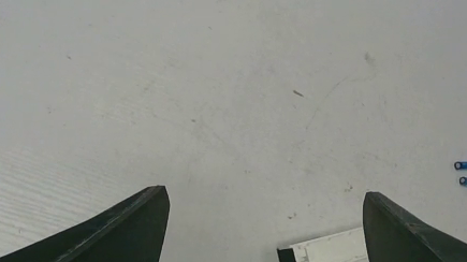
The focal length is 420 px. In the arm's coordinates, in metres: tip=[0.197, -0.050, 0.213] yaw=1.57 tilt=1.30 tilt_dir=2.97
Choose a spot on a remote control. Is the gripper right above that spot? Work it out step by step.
Remote control: pixel (323, 255)
Where the gripper would land: (130, 256)
Error right in the image ≈ 0.161 m
Error up in the image ≈ 0.011 m
Image right, in the arm's axes = (cos(yaw), sin(yaw)) = (cos(1.57), sin(1.57)) = (0.001, 1.000)
Image up, in the arm's axes = (-sin(yaw), cos(yaw)) = (-1.000, 0.001)
Move = error right · image right + error up · image up = 0.161 · (0.001, 1.000) + 0.011 · (-1.000, 0.001) = (-0.011, 0.161) m
New position = tip + move = (0.197, -0.050) + (-0.011, 0.161) = (0.186, 0.111) m
Length of the move = √((-0.011)² + 0.161²) = 0.161 m
Lined up (within 0.02 m)? 0.161 ≥ 0.02, so no
